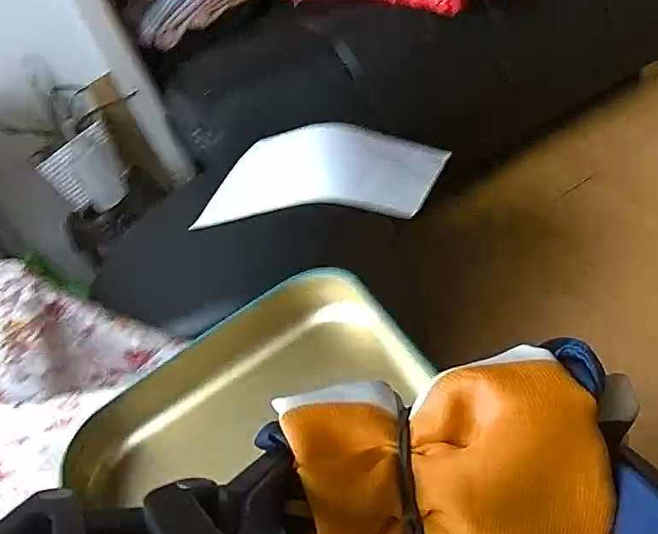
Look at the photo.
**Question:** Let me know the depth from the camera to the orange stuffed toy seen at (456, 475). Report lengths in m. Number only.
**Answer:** 0.117

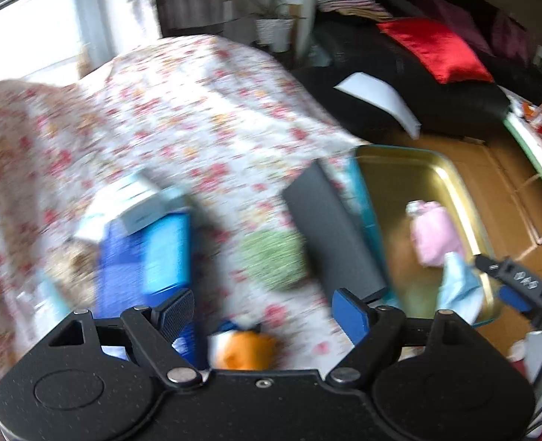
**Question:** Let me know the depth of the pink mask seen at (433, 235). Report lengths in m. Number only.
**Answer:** 0.296

